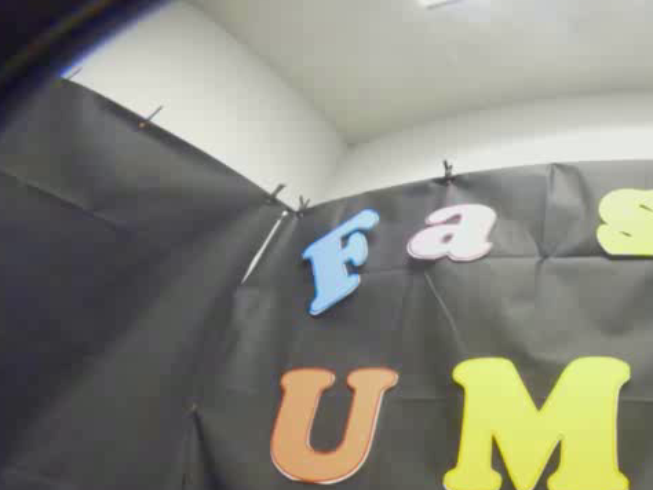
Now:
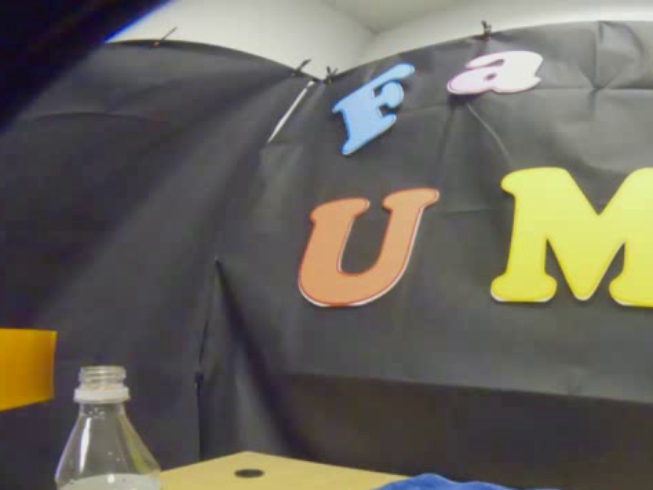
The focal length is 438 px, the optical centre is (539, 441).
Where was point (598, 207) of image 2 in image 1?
[538, 401]
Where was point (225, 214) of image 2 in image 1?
[203, 360]
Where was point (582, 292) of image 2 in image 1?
[523, 487]
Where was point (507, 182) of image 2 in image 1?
[458, 372]
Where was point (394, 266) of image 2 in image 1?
[358, 449]
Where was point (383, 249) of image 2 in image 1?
[348, 431]
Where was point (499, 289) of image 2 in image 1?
[451, 482]
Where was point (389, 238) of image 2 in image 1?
[353, 420]
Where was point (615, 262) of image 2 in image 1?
[552, 458]
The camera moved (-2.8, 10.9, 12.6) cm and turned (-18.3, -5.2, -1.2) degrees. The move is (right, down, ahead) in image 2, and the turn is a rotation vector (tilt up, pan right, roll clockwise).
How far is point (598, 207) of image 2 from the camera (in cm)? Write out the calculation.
Match in image 1: (538, 401)
Lens distortion: too large to triangulate
Depth by eye ≈ 65.9 cm
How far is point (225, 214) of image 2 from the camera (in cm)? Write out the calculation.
Match in image 1: (203, 360)
Lens distortion: too large to triangulate
Depth by eye ≈ 78.0 cm
